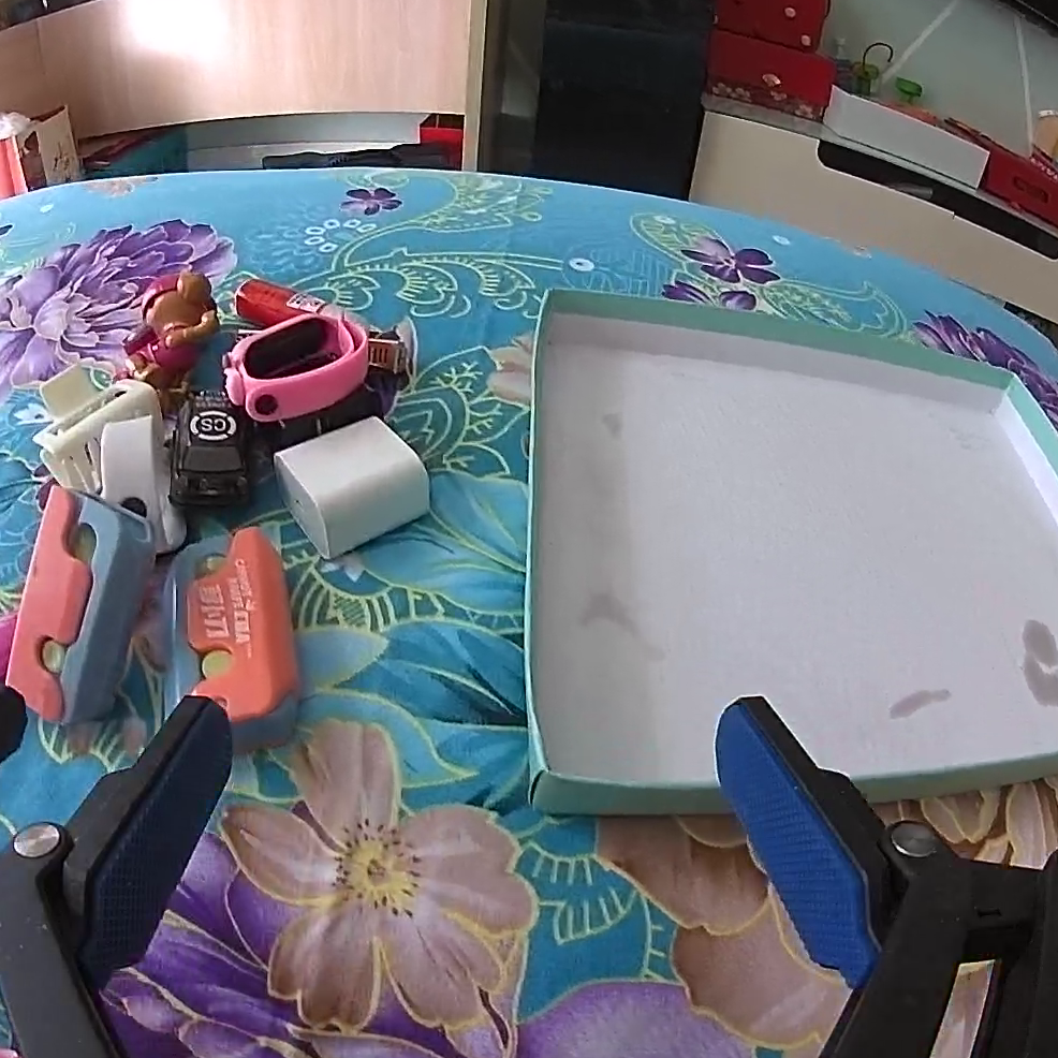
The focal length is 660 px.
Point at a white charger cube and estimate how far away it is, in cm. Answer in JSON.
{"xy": [355, 481], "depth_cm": 21.9}
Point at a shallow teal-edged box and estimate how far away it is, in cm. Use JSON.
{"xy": [719, 548], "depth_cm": 23.2}
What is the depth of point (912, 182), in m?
1.081
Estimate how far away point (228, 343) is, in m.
0.314
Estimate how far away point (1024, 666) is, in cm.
19.3
